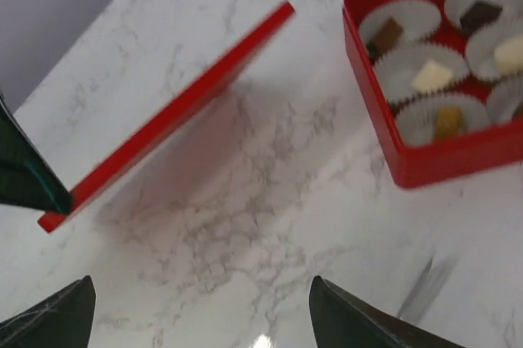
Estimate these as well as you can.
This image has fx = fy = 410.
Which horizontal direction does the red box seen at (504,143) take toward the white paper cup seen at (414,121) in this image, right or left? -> left
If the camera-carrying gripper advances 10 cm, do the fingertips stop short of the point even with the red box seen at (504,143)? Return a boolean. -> true
